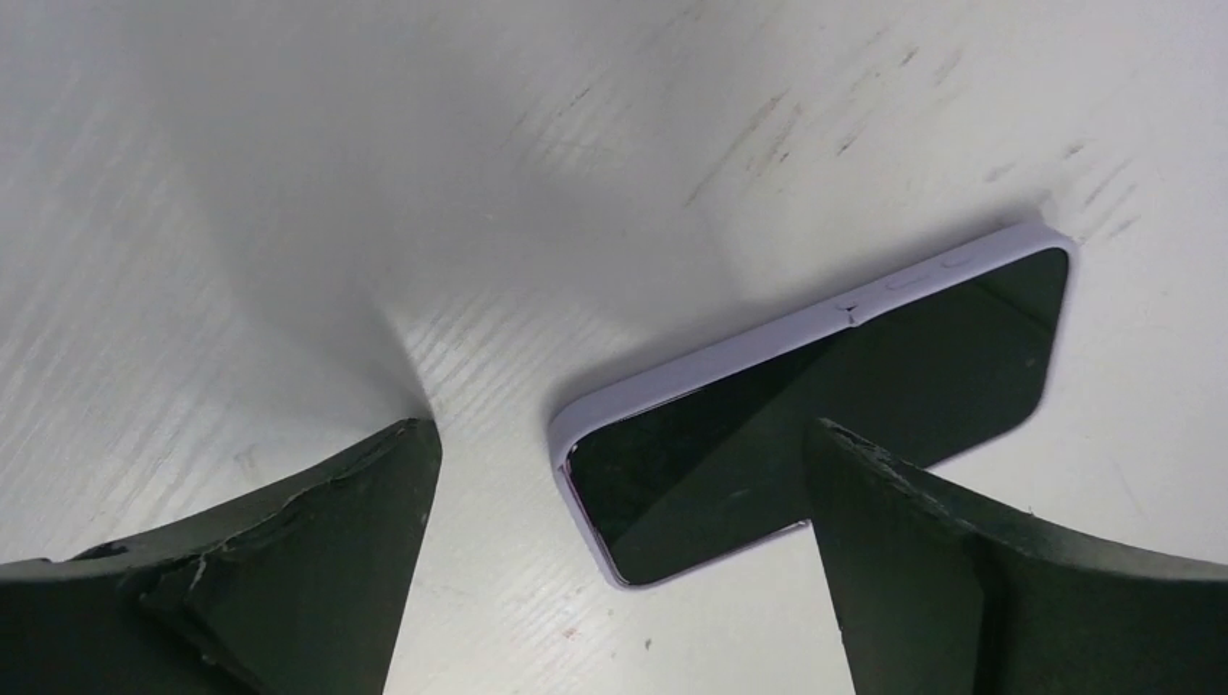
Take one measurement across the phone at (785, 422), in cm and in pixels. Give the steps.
True size ≈ 14.6 cm
Edge pixels: (570, 510), (1060, 311)
Apparent size = √((1060 - 570)² + (510 - 311)²) = 529 px
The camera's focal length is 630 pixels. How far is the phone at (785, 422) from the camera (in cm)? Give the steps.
Distance = focal length × true size / apparent size = 630 × 14.6 / 529 = 17.4 cm
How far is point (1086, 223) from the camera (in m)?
0.176
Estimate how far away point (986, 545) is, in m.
0.074
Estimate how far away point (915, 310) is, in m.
0.158
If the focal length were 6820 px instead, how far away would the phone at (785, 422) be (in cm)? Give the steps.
Distance = focal length × true size / apparent size = 6820 × 14.6 / 529 = 188.2 cm
